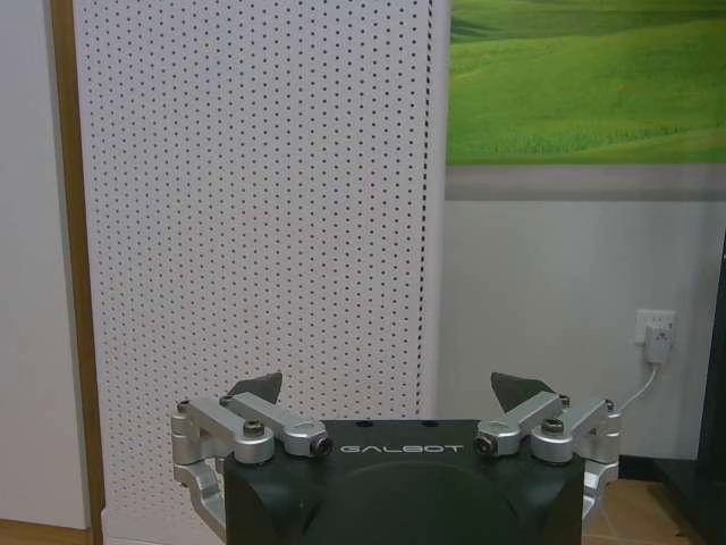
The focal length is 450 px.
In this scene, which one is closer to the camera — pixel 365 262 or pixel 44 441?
pixel 365 262

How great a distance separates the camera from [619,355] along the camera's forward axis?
1090 millimetres

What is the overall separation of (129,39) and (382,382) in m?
0.61

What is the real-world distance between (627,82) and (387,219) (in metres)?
0.78

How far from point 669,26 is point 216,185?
3.398 ft

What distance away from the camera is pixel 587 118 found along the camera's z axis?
1027 mm

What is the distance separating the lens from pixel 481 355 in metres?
1.15

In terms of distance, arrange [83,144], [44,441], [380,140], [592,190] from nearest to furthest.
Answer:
[380,140] → [83,144] → [44,441] → [592,190]

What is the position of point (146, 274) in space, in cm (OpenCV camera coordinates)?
(-33.5, -0.6, 68.0)

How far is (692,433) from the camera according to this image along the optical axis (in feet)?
3.55

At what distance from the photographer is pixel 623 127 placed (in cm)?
101.7

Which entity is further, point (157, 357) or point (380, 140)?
point (157, 357)

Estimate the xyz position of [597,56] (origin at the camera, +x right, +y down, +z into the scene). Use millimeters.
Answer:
(528, -505, 1006)

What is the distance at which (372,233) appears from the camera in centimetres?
61.4

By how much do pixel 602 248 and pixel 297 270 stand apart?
2.594ft

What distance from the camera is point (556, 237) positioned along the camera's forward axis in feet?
3.53

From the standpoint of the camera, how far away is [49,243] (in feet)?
2.39

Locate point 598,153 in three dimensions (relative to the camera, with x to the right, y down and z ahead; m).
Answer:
(0.544, -0.289, 1.033)

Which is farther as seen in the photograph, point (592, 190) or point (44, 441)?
point (592, 190)

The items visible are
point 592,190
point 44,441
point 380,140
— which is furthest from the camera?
point 592,190

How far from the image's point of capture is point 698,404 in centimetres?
107.2

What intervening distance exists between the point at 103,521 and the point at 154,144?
642mm

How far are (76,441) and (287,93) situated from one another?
2.282 ft
